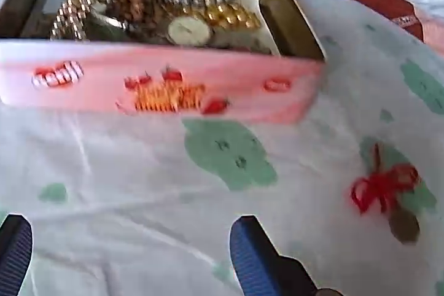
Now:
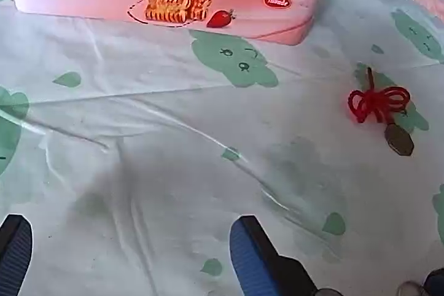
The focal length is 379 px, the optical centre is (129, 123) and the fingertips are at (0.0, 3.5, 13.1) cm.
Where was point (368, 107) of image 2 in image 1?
[372, 194]
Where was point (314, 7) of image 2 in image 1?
[317, 82]
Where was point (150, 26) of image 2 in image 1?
[141, 118]
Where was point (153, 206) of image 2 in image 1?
out of view
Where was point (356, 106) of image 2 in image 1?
[360, 196]
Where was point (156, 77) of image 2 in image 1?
[146, 186]
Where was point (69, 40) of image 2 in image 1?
[54, 142]
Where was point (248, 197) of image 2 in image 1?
out of view
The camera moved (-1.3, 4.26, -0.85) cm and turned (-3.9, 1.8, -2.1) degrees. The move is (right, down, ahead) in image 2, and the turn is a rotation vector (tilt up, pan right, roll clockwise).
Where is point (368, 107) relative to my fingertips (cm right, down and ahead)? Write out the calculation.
In image 1: (372, 194)
Lens distortion: too large to triangulate
Depth ~ 19.6 cm
Right of the camera ~ 14.5 cm
Down from the camera ~ -1.0 cm
Offset = (right, down, depth) - fingertips = (14.5, -1.0, 19.6) - (0.0, 3.5, 13.1) = (14.5, -4.5, 6.5) cm
Between the fingers? no
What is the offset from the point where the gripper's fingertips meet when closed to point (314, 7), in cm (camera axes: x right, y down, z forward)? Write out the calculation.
In image 1: (317, 82)
Lens distortion: too large to triangulate
Depth ~ 21.2 cm
Right of the camera ~ 11.8 cm
Down from the camera ~ -7.4 cm
Offset = (right, down, depth) - fingertips = (11.8, -7.4, 21.2) - (0.0, 3.5, 13.1) = (11.8, -10.9, 8.1) cm
Between the fingers? no
